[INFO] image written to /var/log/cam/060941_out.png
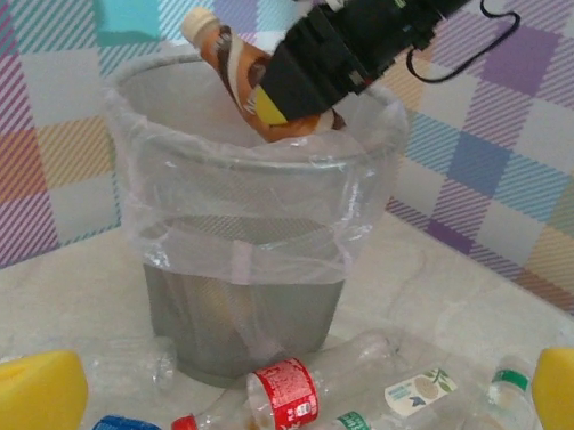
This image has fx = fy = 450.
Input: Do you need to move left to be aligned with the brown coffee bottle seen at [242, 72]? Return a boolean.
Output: true
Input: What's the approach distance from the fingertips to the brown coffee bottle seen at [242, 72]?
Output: 307 mm
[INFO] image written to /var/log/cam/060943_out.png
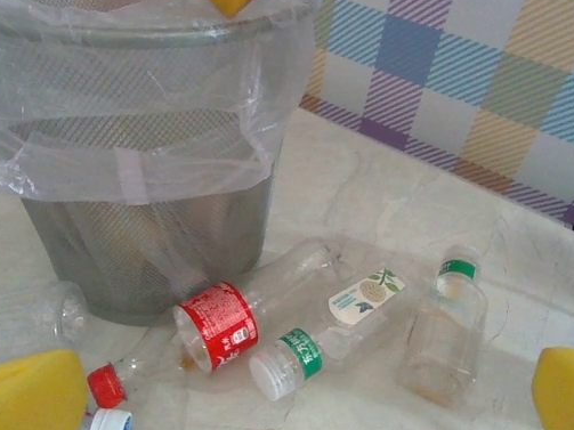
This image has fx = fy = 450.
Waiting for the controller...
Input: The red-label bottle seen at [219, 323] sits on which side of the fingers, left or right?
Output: left
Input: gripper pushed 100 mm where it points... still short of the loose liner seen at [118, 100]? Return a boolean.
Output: true
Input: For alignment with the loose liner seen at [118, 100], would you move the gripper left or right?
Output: left
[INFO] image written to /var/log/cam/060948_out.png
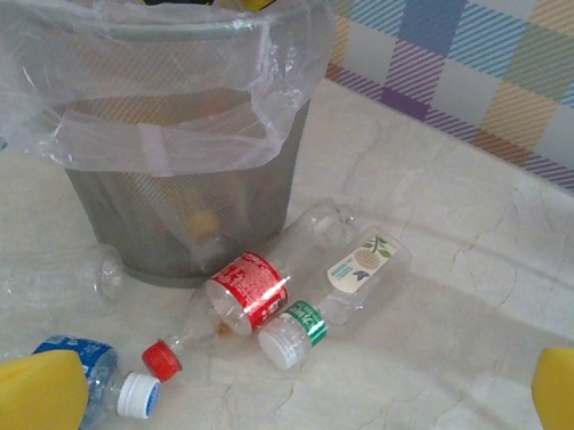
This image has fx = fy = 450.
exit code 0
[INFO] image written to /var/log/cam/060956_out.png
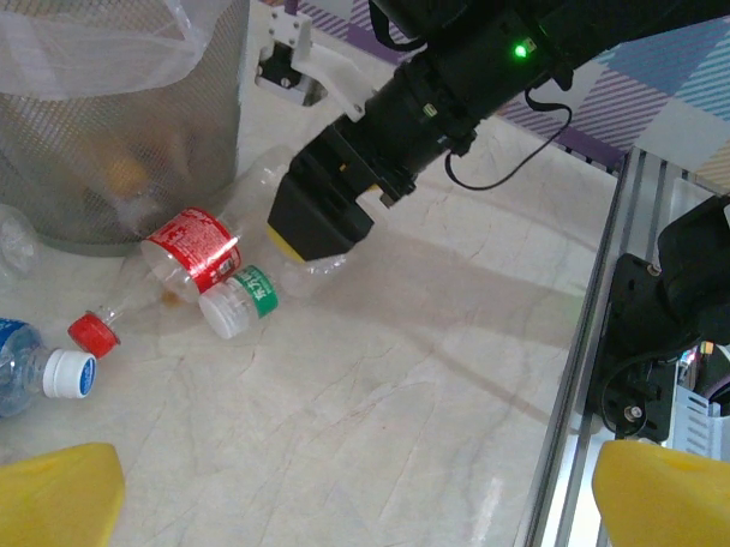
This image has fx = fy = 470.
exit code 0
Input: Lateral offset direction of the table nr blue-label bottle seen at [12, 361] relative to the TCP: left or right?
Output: left
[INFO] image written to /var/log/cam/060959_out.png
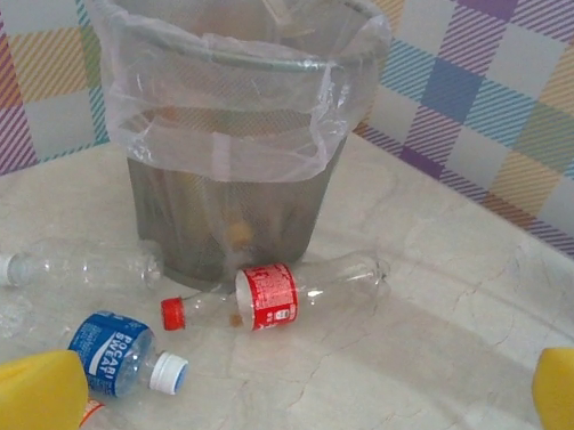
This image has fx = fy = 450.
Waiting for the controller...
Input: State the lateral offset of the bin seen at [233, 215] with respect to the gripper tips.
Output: left 67 mm
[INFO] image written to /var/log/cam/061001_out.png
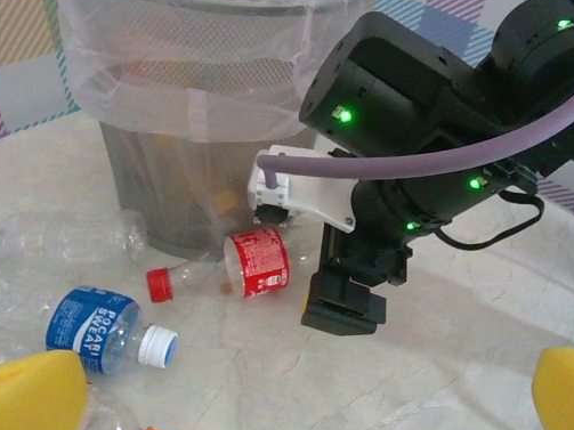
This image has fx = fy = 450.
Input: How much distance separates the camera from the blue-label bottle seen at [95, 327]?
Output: 338 mm
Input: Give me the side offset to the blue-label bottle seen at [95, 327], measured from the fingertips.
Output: left 160 mm
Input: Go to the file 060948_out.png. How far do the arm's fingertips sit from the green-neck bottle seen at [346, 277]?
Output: 317 mm
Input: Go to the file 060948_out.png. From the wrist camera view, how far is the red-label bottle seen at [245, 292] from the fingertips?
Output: 298 mm
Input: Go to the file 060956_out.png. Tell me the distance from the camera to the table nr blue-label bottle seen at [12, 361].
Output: 288 mm
